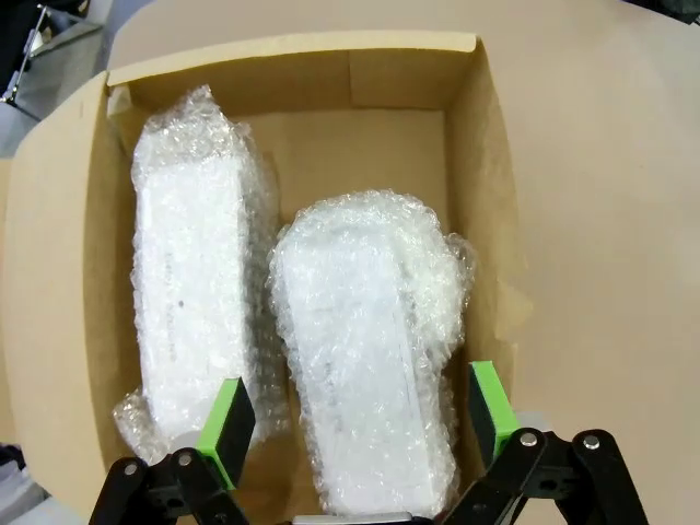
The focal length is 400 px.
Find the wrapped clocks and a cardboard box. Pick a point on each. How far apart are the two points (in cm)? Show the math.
Wrapped clocks: pixel (366, 362), depth ~ 14.9 cm
Cardboard box: pixel (481, 197), depth ~ 17.4 cm
Gap in the image plane ~ 8.7 cm
Depth gap = 17.4 - 14.9 = 2.5 cm
Straight-line distance = sqrt(gap in the image plane**2 + depth gap**2) = sqrt(8.7**2 + 2.5**2) = 9.1 cm
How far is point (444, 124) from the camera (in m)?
0.24
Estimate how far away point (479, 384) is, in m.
0.12
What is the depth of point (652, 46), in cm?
23.4
